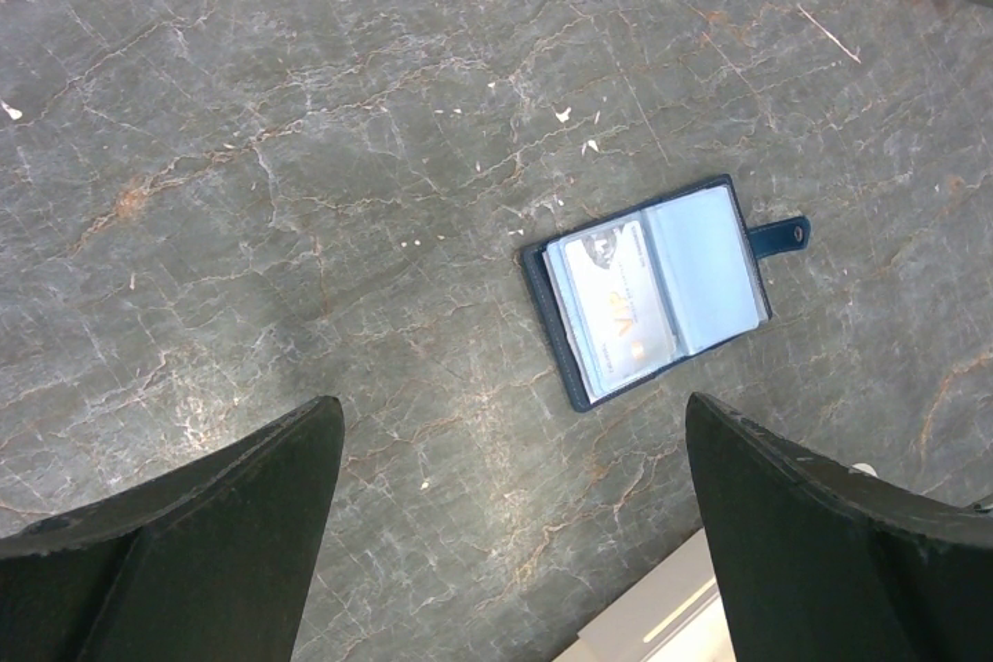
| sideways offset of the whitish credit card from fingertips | right by 2.2 inches |
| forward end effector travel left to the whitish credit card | 6.8 inches |
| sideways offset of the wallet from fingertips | right by 3.2 inches |
